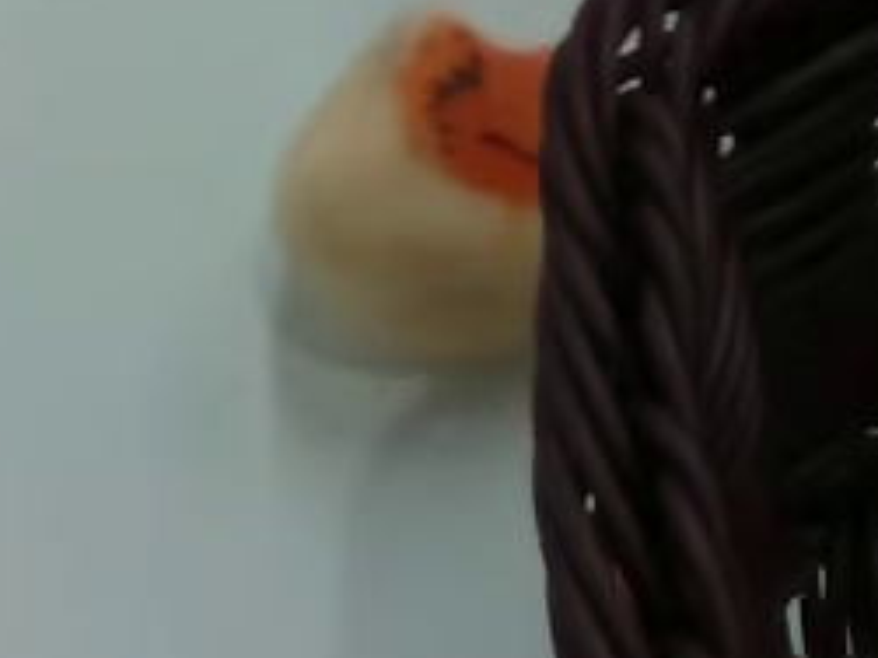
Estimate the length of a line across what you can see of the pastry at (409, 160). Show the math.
Actual size: about 6.8 cm
Edges: (399, 373), (417, 16)
Size in the image = sqrt((417 - 399)^2 + (373 - 16)^2) = 357 px
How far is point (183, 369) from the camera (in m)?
0.41
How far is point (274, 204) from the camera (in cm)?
42.2
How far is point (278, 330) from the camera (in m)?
0.41
